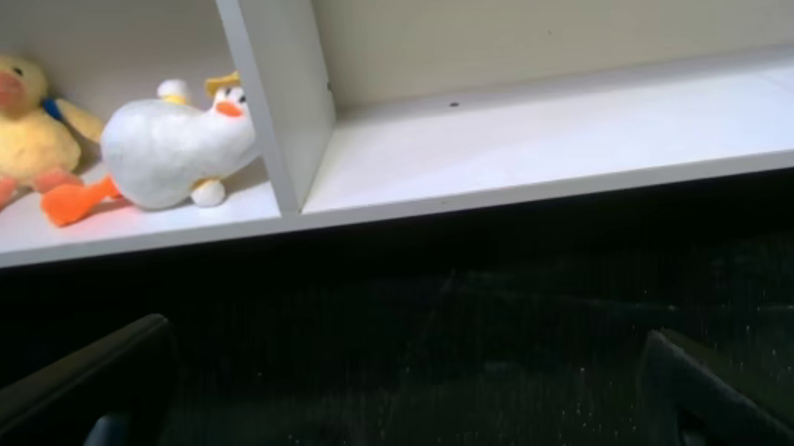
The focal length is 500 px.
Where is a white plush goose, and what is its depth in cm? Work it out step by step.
Location: (166, 157)
Opposite edges: (139, 101), (153, 209)
Size in the image = √((153 - 139)² + (209 - 101)²) = 109 px
True size ≈ 7.5 cm
Distance = focal length × true size / size in the image = 500 × 7.5 / 109 = 34.4 cm
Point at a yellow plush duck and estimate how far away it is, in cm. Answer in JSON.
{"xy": [11, 133], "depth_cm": 39.6}
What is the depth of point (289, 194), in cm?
31.7
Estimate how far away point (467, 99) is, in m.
0.464
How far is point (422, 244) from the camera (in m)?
0.423
